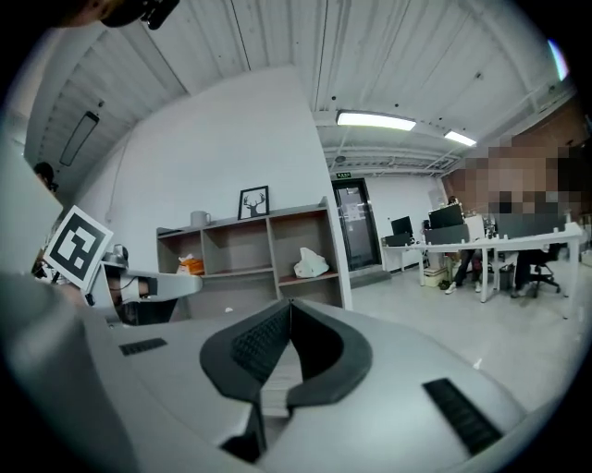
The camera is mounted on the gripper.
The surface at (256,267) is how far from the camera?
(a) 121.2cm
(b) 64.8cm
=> b
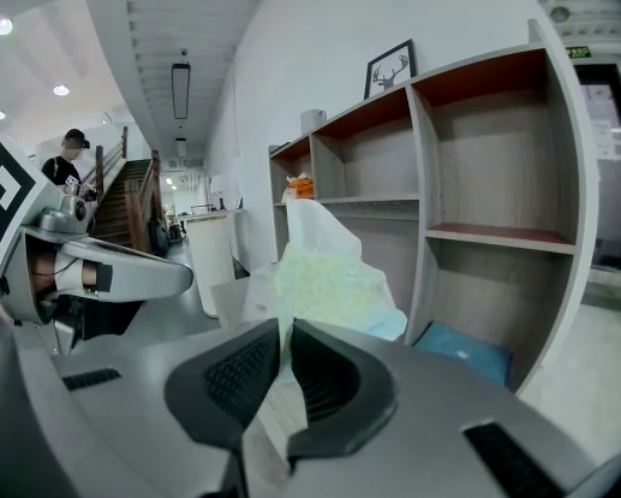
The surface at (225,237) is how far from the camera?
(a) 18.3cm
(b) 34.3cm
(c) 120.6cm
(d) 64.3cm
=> c
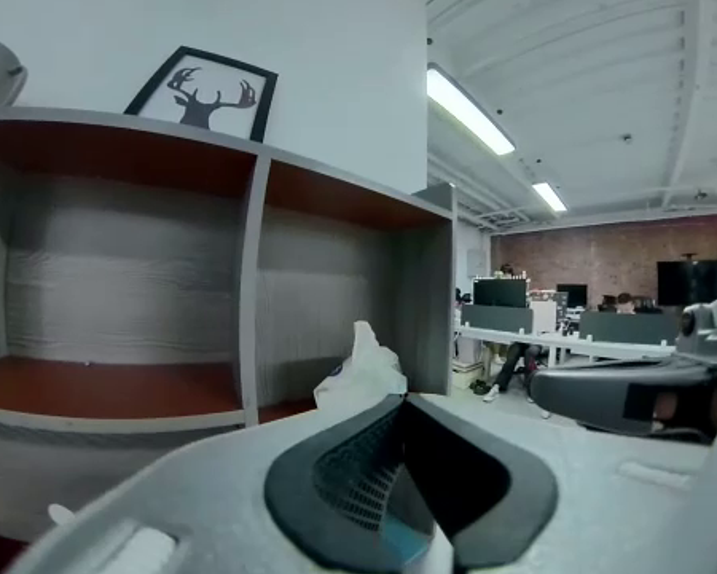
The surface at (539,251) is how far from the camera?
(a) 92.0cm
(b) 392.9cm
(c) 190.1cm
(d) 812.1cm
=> b
